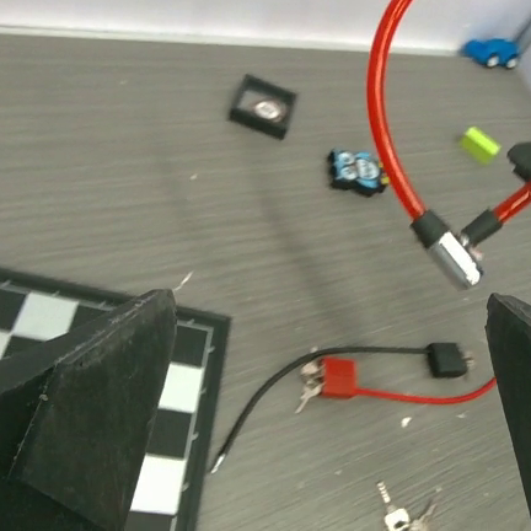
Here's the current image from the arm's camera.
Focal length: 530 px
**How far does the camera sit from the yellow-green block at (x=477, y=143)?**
29.1 inches.

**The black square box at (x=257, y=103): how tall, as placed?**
0.6 inches.

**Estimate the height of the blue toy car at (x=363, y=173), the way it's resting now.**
0.8 inches.

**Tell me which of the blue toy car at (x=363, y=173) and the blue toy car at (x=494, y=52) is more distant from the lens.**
The blue toy car at (x=494, y=52).

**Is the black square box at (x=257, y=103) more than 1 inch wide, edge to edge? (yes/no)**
Yes.

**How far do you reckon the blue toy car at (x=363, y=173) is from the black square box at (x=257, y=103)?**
6.0 inches.

